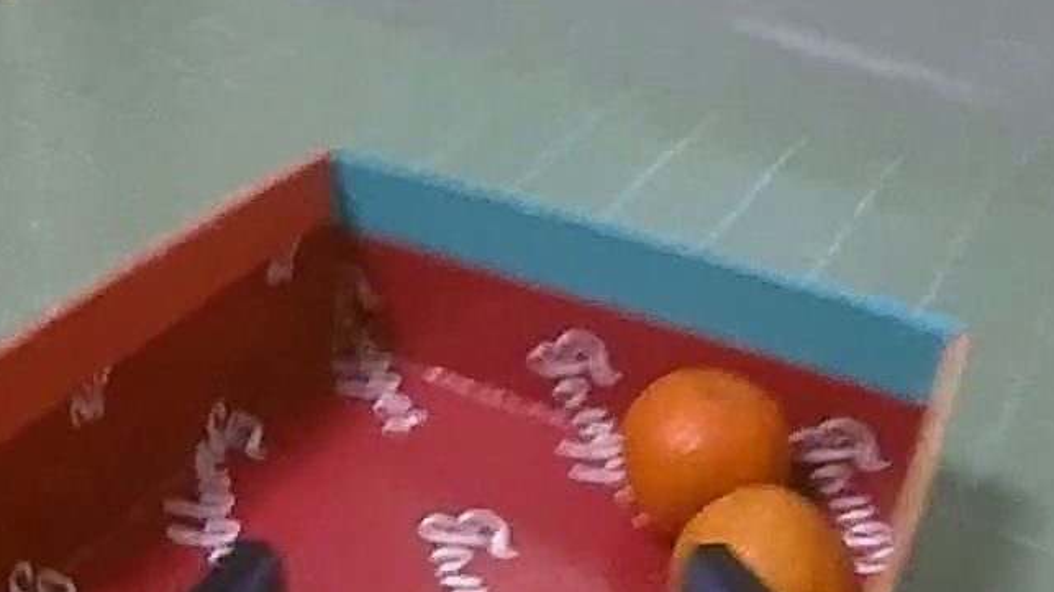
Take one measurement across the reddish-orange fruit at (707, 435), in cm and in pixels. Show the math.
True span: about 3.6 cm
Opposite edges: (628, 475), (776, 402)
Span in the image = sqrt((776 - 628)^2 + (475 - 402)^2) = 165 px
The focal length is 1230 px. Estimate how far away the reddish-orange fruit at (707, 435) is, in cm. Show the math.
Distance = focal length * true span / span in the image = 1230 * 3.6 / 165 = 26.8 cm
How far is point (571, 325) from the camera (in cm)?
29.8
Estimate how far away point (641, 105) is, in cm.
49.1
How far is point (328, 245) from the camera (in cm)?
31.7
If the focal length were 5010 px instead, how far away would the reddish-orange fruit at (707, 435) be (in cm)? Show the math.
Distance = focal length * true span / span in the image = 5010 * 3.6 / 165 = 109.3 cm
